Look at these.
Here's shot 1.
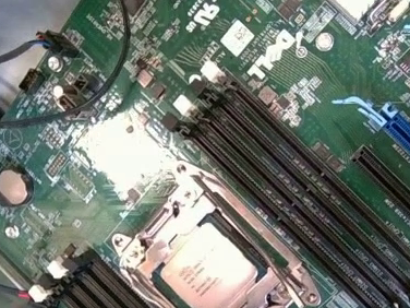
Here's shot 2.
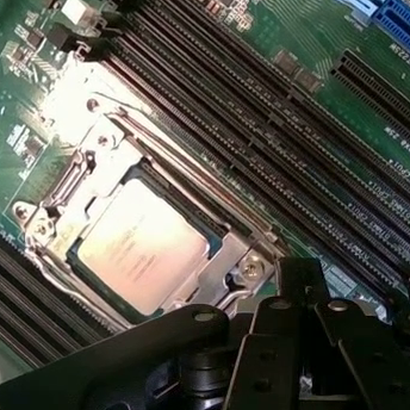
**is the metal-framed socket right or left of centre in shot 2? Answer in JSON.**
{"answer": "left"}

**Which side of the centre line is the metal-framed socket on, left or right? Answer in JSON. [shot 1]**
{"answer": "right"}

